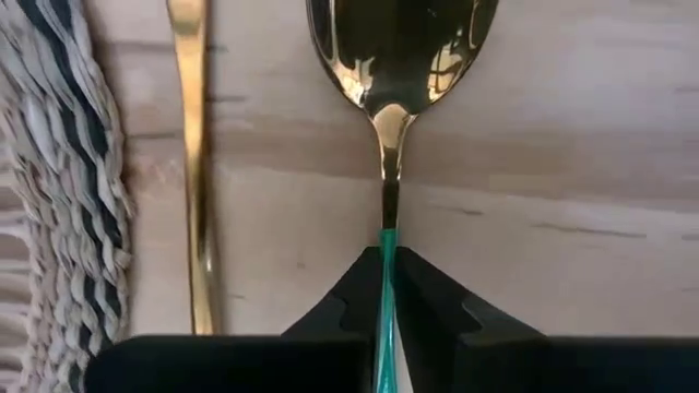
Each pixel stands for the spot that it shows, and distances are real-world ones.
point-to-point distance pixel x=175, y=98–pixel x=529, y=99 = 3.8 in.
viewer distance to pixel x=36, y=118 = 3.8 in.
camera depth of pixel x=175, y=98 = 3.8 in.
